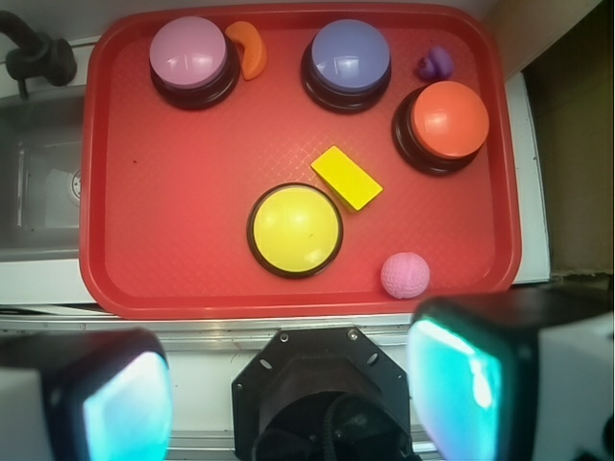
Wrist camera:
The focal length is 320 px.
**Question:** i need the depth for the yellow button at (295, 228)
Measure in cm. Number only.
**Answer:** 27.0

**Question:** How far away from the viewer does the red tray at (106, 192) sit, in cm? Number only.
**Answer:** 29.8

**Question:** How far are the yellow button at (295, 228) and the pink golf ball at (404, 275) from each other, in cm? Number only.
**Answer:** 10.1

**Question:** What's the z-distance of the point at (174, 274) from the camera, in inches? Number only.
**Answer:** 11.6

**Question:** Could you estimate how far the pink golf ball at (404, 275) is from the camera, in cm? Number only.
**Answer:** 27.0

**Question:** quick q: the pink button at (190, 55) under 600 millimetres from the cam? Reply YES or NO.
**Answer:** YES.

